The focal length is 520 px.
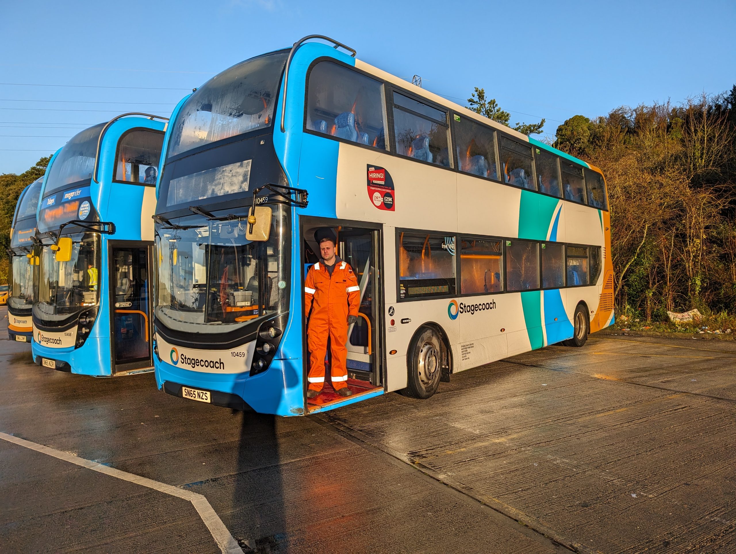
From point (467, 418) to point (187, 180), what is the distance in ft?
15.1

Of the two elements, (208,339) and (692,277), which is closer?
(208,339)

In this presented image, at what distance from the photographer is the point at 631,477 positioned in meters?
4.71

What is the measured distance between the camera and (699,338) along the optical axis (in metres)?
13.9

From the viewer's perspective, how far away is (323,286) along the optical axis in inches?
249

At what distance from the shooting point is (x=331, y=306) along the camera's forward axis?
6316 millimetres

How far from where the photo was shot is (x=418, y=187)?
750cm

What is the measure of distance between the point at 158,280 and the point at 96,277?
247 centimetres

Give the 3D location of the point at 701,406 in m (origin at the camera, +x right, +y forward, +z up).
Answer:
(4.47, 7.02, -1.74)

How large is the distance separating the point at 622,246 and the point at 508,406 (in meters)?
12.5

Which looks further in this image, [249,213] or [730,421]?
[730,421]

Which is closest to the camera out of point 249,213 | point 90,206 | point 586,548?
point 586,548

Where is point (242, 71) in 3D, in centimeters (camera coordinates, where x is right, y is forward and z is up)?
(-153, 638, 251)

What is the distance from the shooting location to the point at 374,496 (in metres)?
4.34

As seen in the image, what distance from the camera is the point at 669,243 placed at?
16.9m

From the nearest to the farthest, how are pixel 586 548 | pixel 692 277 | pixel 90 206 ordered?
pixel 586 548 < pixel 90 206 < pixel 692 277

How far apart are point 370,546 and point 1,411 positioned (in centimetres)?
637

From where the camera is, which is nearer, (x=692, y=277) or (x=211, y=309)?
(x=211, y=309)

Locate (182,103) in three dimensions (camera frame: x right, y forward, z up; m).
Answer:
(-2.48, 7.00, 2.32)

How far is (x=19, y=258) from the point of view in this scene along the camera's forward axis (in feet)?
40.8

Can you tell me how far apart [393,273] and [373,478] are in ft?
9.65

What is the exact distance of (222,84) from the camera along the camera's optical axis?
6531mm

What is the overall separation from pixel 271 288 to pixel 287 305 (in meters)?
0.25
